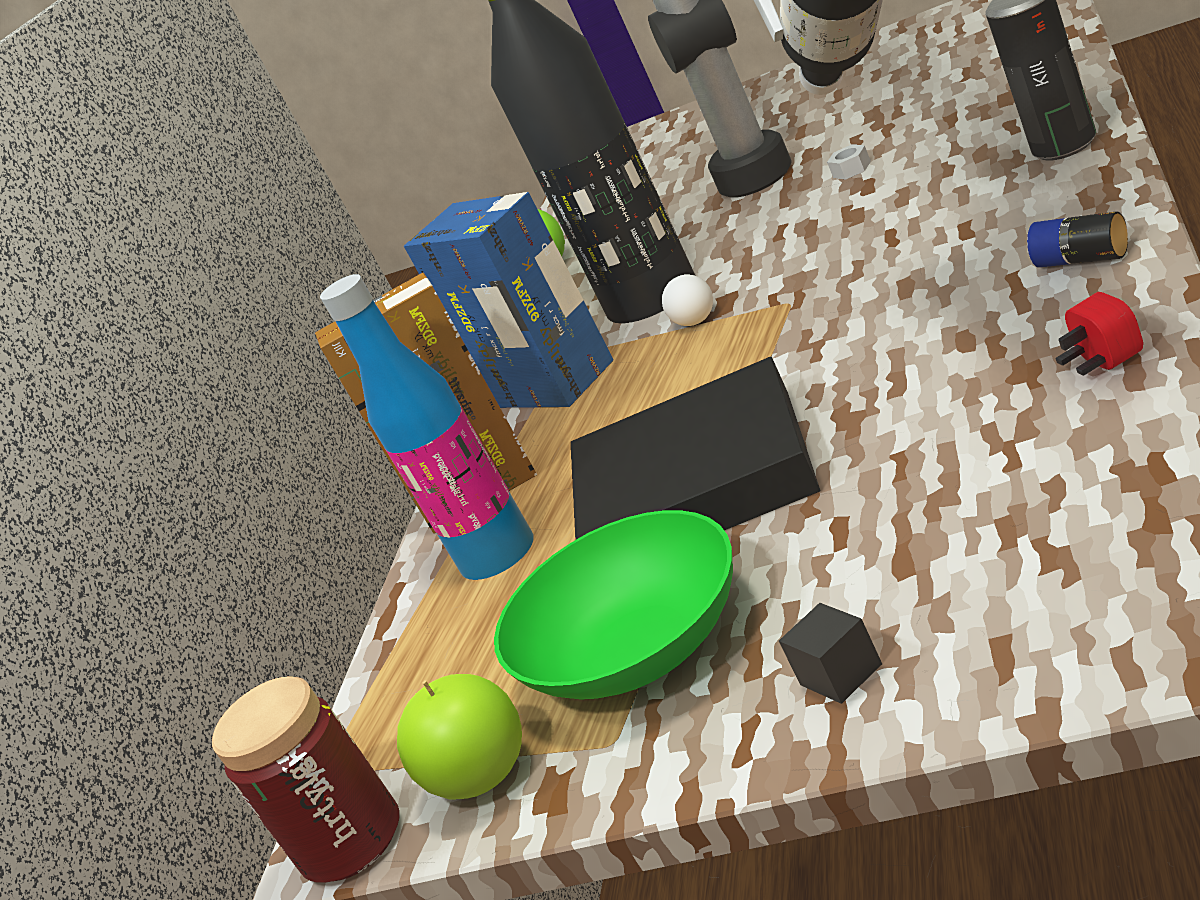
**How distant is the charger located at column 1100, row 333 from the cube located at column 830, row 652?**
About 11.6in.

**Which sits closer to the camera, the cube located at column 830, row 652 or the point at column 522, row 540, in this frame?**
The cube located at column 830, row 652.

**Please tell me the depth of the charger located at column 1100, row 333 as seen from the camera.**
About 37.5in.

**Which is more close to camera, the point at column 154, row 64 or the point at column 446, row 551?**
The point at column 446, row 551.

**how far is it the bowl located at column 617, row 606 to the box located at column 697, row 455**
About 4.9in.

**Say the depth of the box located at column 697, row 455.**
About 40.9in.

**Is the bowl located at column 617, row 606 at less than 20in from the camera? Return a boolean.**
False

